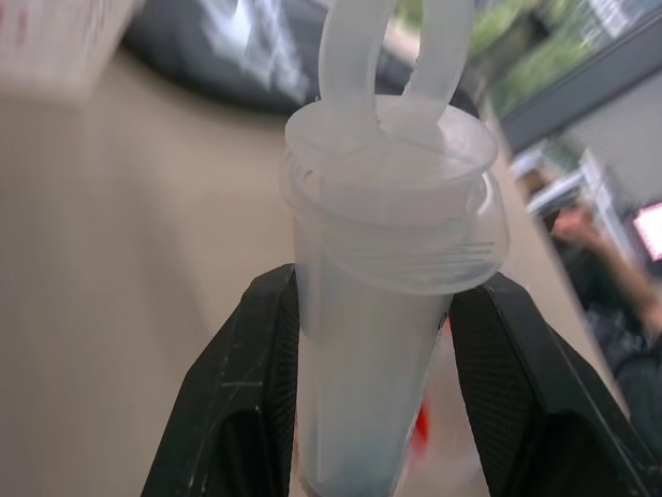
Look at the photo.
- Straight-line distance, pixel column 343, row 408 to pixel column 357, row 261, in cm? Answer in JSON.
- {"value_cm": 4.2}
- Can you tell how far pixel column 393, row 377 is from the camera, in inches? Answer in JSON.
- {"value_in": 3.6}
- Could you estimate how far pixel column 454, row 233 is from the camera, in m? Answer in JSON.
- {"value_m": 0.074}
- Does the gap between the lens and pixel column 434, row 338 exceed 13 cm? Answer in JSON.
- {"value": false}
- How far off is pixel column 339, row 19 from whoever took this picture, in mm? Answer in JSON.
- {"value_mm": 65}
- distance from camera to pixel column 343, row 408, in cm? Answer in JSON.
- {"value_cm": 9.7}
